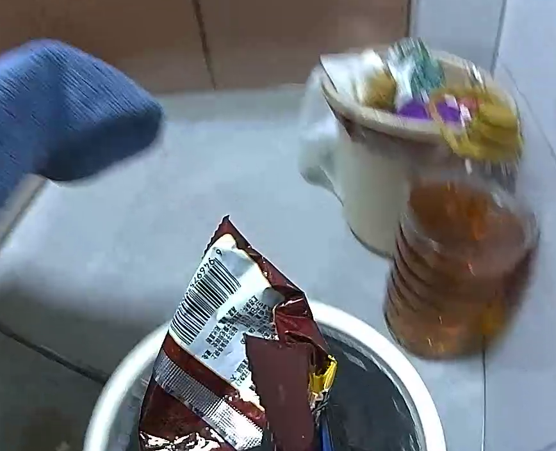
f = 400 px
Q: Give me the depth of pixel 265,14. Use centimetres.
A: 79.9 cm
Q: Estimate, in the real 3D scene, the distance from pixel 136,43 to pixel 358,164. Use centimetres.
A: 70.4 cm
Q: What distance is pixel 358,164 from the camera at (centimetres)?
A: 55.5 cm
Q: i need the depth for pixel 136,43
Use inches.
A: 35.3 in
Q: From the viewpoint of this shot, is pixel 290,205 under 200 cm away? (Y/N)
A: Y
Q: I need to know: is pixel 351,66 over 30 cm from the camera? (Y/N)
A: Y
